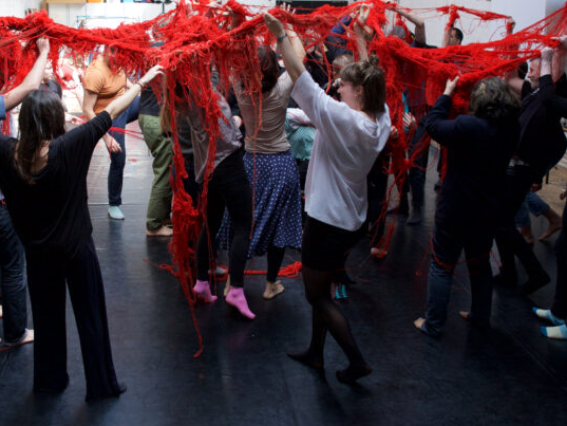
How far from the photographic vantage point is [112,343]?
10.9ft

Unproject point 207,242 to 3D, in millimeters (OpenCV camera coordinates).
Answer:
(-432, 163, 3626)

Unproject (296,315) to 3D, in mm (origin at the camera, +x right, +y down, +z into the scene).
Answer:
(63, 566, 3680)

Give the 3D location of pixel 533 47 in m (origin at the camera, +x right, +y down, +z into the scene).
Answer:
(1.43, -0.96, 3.74)

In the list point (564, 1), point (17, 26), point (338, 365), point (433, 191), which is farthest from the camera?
point (564, 1)

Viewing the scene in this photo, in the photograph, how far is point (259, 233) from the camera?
3.63 metres

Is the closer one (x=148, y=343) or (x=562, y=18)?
(x=148, y=343)

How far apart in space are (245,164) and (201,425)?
4.64ft

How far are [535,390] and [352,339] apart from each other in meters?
0.89

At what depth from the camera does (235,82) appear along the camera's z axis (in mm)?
3209

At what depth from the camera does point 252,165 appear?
138 inches

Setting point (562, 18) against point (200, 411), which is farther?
point (562, 18)

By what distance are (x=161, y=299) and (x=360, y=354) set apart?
1390mm

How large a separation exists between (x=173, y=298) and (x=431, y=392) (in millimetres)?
1555

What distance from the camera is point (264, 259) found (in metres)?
4.45

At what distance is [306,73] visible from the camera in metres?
2.49

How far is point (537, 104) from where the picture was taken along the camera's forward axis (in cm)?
345

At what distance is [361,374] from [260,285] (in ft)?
3.99

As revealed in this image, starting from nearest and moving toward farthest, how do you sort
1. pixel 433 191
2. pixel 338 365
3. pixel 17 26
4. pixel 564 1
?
pixel 17 26 → pixel 338 365 → pixel 433 191 → pixel 564 1

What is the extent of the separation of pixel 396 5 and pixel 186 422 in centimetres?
251

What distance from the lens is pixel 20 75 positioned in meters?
3.04

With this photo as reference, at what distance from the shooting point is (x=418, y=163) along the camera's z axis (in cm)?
546

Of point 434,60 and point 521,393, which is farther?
point 434,60
